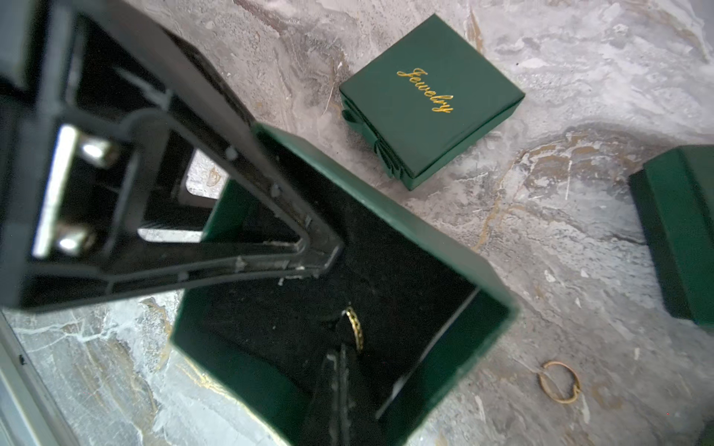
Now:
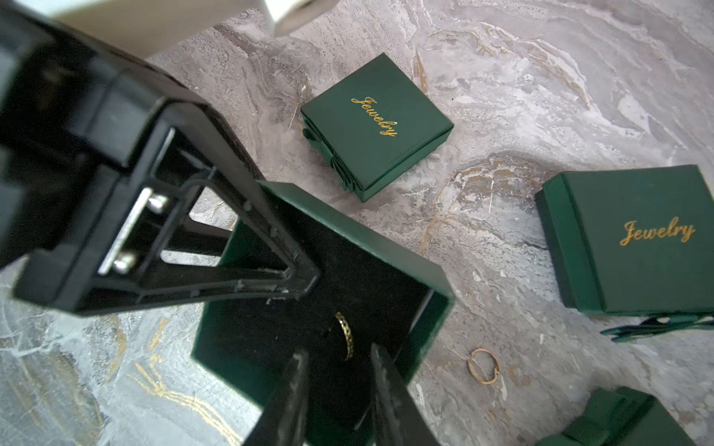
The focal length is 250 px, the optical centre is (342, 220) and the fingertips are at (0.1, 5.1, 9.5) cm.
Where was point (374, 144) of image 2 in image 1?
[425, 123]
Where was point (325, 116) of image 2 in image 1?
[367, 93]
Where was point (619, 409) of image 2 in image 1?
out of view
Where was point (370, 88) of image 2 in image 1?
[419, 57]
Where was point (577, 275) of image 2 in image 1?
[694, 276]
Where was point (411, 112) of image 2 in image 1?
[470, 82]
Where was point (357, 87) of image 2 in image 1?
[403, 58]
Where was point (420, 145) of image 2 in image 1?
[483, 120]
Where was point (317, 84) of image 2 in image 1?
[354, 59]
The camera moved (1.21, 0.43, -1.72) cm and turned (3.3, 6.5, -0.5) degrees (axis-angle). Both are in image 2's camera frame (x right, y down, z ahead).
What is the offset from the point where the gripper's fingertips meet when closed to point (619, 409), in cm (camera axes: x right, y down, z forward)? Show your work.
Same point in image 1: out of view, so can't triangulate
Estimated depth: about 14.9 cm
Right of the camera: about 16.6 cm
Down from the camera: about 10.6 cm
From the fingertips = (right, down, depth) - fingertips = (16.6, 10.6, 14.9) - (0.1, 5.1, 9.5) = (16.5, 5.5, 5.4) cm
Would closing now pinch that exact spot? no
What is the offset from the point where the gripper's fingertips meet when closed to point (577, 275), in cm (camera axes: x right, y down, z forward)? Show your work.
Same point in image 1: (694, 276)
Lens distortion: small
Without the rotation = (694, 276) rotated by (-3.3, -6.5, 0.5) degrees = (624, 285)
Parallax in x = 624 - 577 = 47 px
Pixels from centre = 624 - 342 = 282 px
Depth = (focal length * move right - pixels from centre * move ahead) / parallax = (250 * 1.21 - 282 * (-1.72)) / 47 = (302.5 - (-485.04)) / 47 = 787.54 / 47 = 16.8 cm
Right of the camera: about 15.9 cm
Down from the camera: about 3.5 cm
From the fingertips = (right, down, depth) - fingertips = (15.9, 3.5, 16.8) - (0.1, 5.1, 9.5) = (15.8, -1.6, 7.3) cm
Would closing now pinch that exact spot? no
